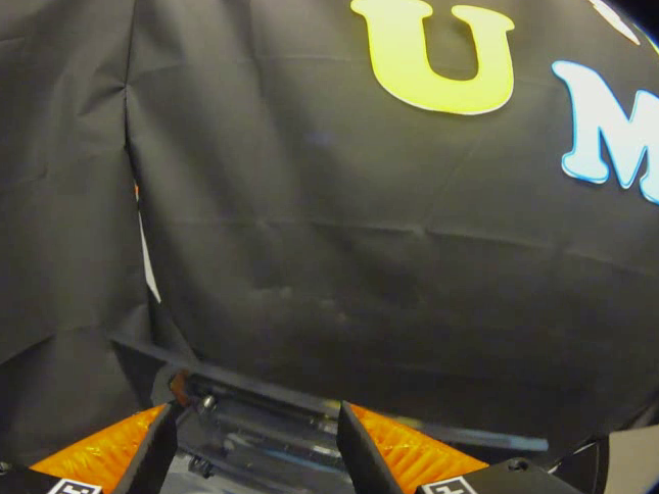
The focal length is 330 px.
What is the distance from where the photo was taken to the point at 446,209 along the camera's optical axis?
2.004 ft

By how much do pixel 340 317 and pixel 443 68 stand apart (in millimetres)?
635

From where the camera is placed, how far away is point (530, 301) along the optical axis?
2.009 ft

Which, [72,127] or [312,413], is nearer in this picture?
[312,413]

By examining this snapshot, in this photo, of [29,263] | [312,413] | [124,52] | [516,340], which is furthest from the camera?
[516,340]

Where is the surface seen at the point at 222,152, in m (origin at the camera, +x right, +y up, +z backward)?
(-0.194, 0.209, -0.577)

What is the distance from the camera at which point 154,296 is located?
65.3 centimetres

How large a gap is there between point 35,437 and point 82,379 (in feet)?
0.796

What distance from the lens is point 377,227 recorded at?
640 mm

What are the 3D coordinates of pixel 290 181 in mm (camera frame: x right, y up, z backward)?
(-70, 145, -615)

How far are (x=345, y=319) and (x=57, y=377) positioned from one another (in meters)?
0.658

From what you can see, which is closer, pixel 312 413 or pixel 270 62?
pixel 312 413

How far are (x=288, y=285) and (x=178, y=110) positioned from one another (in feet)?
1.538

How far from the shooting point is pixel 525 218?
22.42 inches

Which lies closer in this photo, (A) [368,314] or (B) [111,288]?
(B) [111,288]

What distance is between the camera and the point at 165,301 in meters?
0.681

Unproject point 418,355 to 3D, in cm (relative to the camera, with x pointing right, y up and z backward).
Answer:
(21.8, -28.2, -71.3)

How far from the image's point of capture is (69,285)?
1.579ft

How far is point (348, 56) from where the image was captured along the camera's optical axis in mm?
524

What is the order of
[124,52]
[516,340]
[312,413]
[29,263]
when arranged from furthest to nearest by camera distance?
1. [516,340]
2. [124,52]
3. [29,263]
4. [312,413]

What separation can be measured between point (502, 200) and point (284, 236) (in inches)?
17.61

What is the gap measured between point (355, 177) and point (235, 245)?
0.930 feet

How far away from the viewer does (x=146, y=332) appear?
0.638 m
